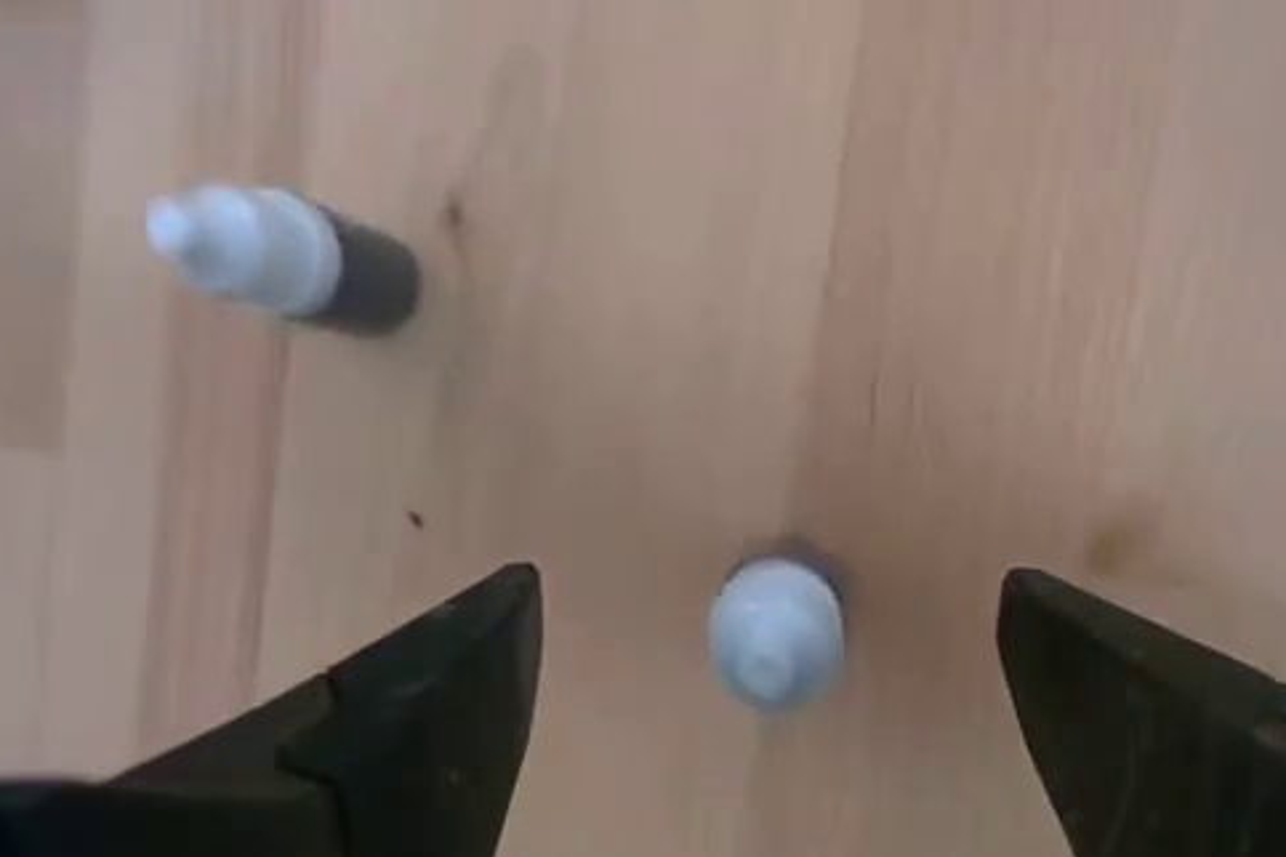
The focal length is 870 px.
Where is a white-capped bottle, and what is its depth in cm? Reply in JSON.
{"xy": [778, 632], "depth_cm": 10.1}
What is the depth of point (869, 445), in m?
0.140
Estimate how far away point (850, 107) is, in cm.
13.8
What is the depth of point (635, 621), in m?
0.149
